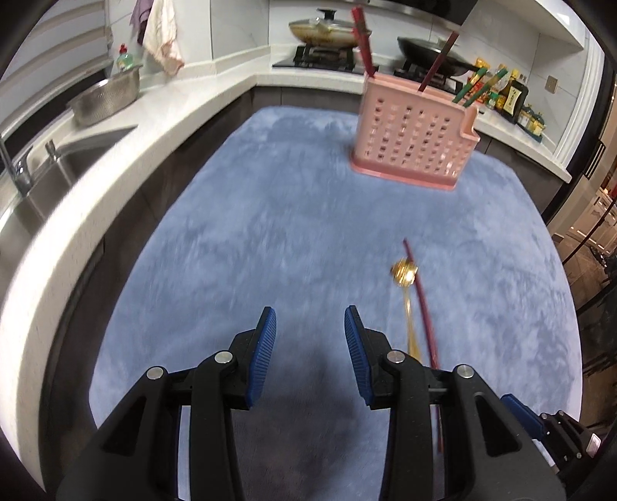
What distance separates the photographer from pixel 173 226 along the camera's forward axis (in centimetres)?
26.1

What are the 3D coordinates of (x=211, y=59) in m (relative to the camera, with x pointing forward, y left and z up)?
(0.506, 0.300, 0.587)

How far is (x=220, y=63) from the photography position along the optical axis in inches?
21.02

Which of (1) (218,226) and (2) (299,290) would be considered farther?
(1) (218,226)

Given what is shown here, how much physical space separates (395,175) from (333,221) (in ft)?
0.47

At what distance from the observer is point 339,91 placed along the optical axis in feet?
1.85

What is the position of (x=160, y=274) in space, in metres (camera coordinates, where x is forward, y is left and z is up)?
(0.222, 0.162, -0.027)

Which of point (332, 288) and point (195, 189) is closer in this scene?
point (332, 288)

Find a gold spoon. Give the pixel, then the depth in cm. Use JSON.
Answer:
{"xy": [405, 285], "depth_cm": 23.1}

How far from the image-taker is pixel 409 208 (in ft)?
0.98

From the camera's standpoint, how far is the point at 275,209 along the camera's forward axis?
11.12 inches

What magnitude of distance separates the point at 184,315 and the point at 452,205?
1.253ft

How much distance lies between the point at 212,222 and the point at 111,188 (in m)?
0.15

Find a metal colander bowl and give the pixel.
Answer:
[106, 98]

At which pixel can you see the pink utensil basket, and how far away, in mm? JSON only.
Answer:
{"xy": [415, 139], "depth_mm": 276}

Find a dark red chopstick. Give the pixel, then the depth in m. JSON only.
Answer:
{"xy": [422, 305], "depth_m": 0.217}

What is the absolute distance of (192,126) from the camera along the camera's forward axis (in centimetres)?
35.5

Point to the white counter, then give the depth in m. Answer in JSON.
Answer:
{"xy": [185, 112], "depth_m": 0.342}

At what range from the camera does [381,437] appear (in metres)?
0.14

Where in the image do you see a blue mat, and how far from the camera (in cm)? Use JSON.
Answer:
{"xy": [270, 216], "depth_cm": 27.5}

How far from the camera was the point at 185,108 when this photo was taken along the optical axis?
0.36m

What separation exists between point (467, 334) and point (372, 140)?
0.27 meters

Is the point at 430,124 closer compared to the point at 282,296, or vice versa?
the point at 282,296
